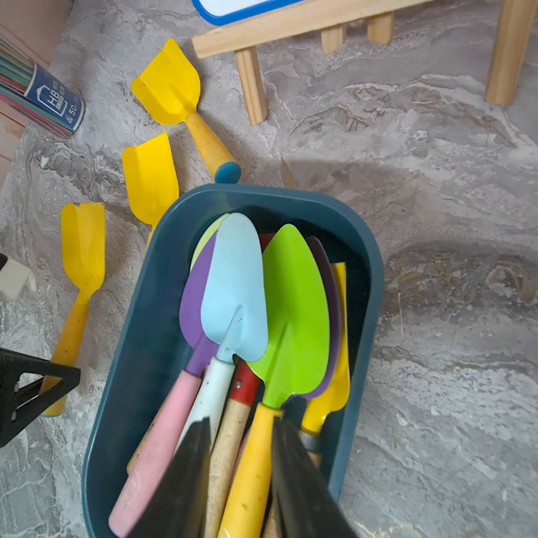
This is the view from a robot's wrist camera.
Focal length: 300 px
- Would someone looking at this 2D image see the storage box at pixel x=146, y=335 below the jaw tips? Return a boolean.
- false
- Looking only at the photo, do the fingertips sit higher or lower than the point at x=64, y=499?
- higher
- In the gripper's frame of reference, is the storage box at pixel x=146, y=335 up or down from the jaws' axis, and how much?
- 6.4 centimetres down
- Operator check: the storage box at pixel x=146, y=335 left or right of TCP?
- left
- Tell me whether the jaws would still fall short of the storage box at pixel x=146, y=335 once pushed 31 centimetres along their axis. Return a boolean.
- false
